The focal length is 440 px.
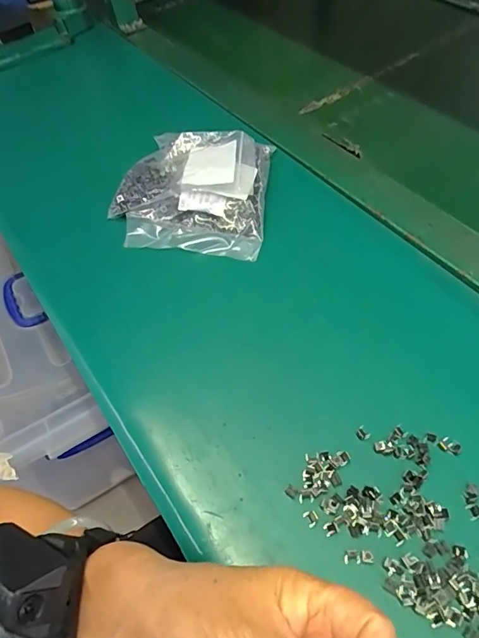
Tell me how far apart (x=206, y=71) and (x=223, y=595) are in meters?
0.792

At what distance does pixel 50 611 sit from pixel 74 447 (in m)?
0.573

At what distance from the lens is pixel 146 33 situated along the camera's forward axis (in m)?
0.718

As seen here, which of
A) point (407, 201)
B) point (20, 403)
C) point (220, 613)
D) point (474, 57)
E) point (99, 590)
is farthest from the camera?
point (20, 403)

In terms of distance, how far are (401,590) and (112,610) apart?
0.156m

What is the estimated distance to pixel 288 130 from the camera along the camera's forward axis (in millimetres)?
566

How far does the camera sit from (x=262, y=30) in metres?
0.884

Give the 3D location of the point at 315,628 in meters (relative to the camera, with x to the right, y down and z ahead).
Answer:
(0.034, 0.137, 0.198)

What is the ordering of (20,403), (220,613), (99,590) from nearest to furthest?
(220,613) < (99,590) < (20,403)

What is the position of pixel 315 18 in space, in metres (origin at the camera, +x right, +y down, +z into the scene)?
(0.173, -0.692, 1.022)

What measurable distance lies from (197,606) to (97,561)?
72 mm

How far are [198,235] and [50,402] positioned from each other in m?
0.482

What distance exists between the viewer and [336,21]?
3.148ft

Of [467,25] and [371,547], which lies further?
[467,25]

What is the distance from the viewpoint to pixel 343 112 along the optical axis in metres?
0.552

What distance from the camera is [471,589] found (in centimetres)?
24.5

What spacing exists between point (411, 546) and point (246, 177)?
0.334 m

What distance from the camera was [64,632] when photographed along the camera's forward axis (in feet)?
0.747

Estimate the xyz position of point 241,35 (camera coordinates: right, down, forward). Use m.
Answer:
(0.003, -0.544, 0.851)

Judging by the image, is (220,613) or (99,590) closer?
(220,613)

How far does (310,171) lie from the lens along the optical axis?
0.477 m

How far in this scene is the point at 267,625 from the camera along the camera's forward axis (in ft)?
0.618

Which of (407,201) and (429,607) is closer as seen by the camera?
(429,607)
